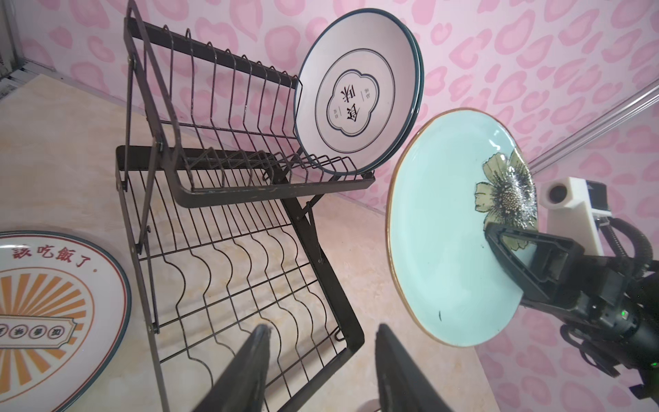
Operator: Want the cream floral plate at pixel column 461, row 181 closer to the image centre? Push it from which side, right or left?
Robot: right
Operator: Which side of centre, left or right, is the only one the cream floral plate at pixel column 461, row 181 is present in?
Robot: right
